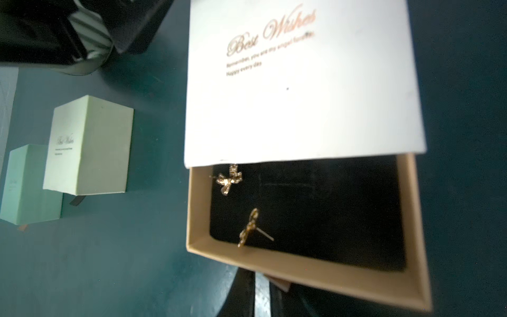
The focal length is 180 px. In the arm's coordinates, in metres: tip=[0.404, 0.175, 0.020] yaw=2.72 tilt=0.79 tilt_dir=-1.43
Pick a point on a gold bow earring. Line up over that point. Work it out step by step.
Gold bow earring: at (252, 227)
Where the gripper would land: (263, 259)
Offset right in the picture ≈ -0.011 m
Offset up in the picture ≈ 0.014 m
Picture right, in the arm's axes = (cos(yaw), sin(yaw)) = (cos(2.72), sin(2.72)) = (-0.912, 0.409)
Picture up, in the arm's axes = (-sin(yaw), cos(yaw)) = (-0.409, -0.912)
Move = offset right · picture right + offset up · picture up = -0.011 · (-0.912, 0.409) + 0.014 · (-0.409, -0.912) = (0.004, -0.017) m
New position = tip + move = (0.404, 0.175) + (0.004, -0.017) = (0.408, 0.158) m
Length of the move = √(0.004² + (-0.017)²) = 0.017 m
Lined up already (within 0.02 m)? 0.017 < 0.02, so yes
